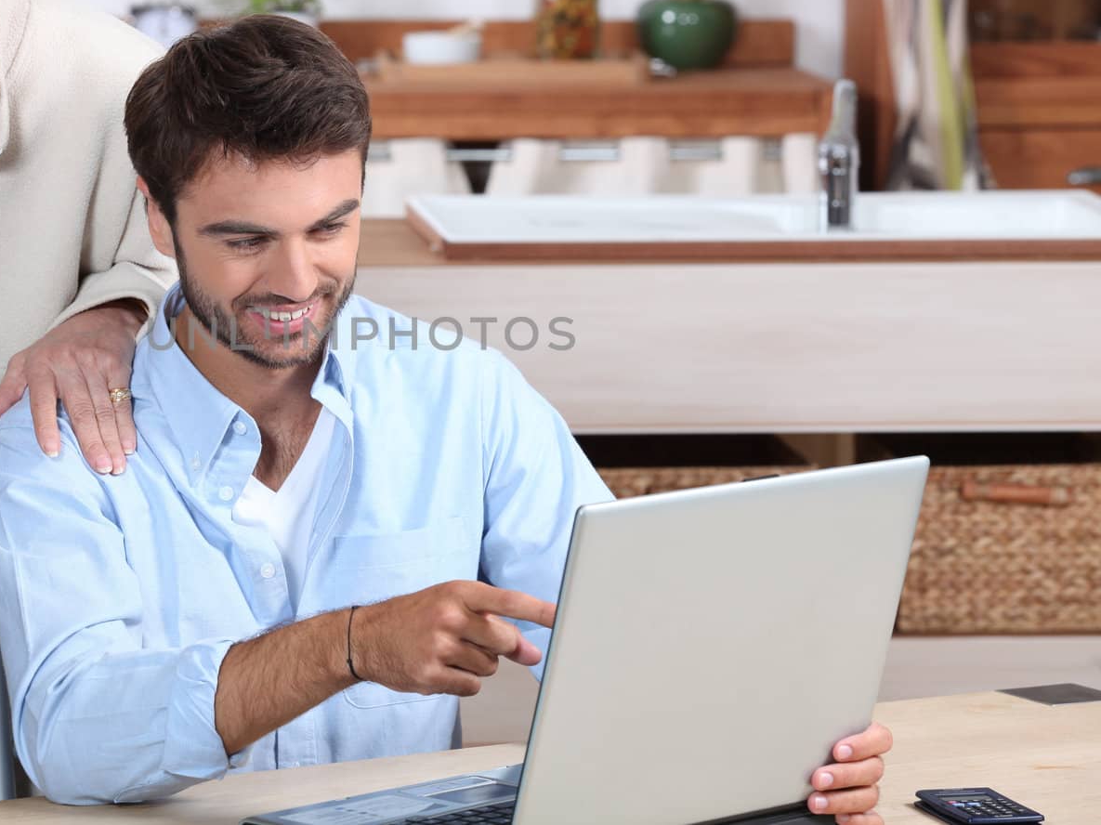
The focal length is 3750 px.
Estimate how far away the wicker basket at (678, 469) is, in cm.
438.7
